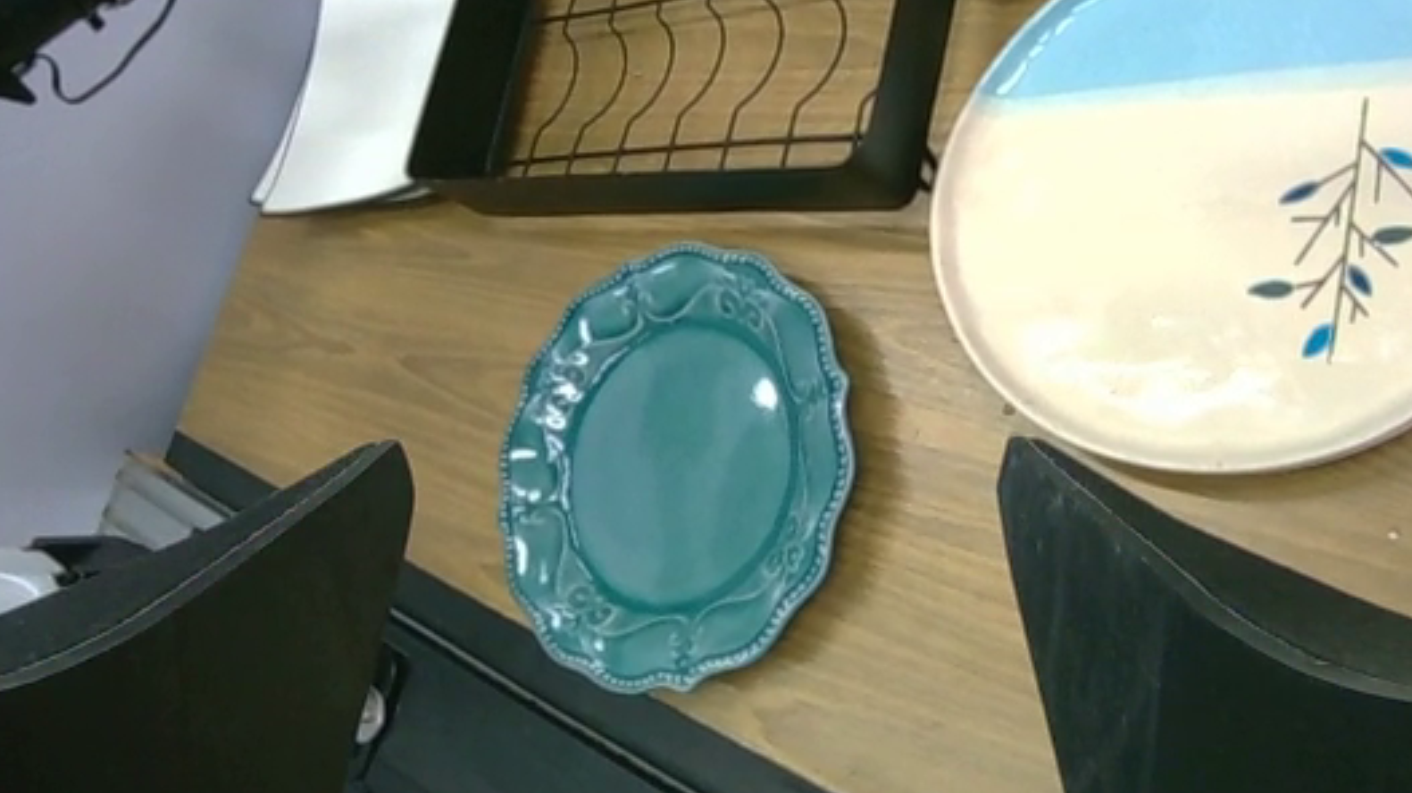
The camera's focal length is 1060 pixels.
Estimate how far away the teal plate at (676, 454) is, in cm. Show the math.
Real span ~ 20.1 cm
Edge pixels: (613, 689), (738, 254)
Span in pixels = sqrt((738 - 613)**2 + (689 - 254)**2) = 453 px
Depth = focal length * real span / span in pixels = 1060 * 20.1 / 453 = 47.0 cm
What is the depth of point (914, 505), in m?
0.42
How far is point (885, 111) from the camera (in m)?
0.42
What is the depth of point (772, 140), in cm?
49.3
